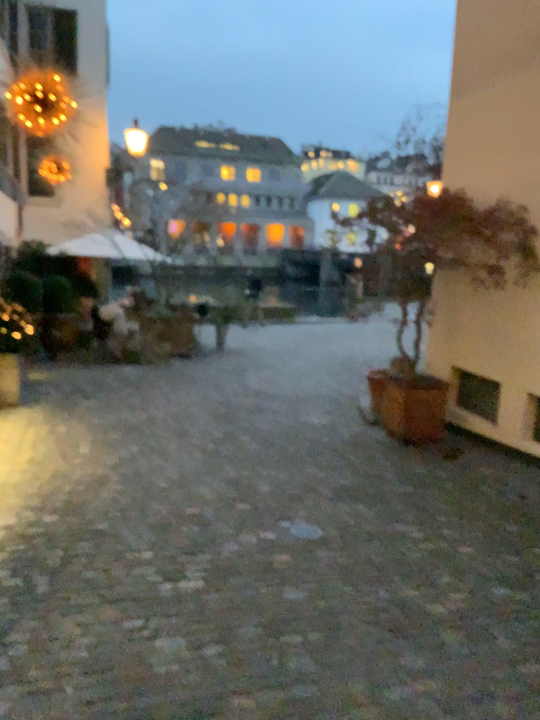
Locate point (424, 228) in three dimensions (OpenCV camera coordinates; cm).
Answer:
(127, -102, 497)

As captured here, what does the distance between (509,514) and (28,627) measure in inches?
115

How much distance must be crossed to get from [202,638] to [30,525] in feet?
4.76

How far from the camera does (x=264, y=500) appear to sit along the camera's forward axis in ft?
12.8

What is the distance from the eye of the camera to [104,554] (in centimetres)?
301

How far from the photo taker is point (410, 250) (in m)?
4.89

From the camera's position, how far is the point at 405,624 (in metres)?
2.50

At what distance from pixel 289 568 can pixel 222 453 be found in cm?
203

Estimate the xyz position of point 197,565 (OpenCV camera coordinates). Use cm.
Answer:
(-35, 104, 295)

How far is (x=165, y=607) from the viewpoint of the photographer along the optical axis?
2539 mm

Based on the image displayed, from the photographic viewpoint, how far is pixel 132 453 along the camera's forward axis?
4727 millimetres

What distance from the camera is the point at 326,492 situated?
4.14 m

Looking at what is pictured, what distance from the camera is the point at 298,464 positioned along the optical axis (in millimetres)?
4754

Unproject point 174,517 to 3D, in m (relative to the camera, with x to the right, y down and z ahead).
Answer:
(-0.55, 0.97, 3.55)

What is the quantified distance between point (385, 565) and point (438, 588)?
296mm

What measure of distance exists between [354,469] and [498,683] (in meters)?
2.56

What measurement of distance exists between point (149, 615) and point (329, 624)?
732mm

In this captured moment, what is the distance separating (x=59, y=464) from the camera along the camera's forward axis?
14.4ft
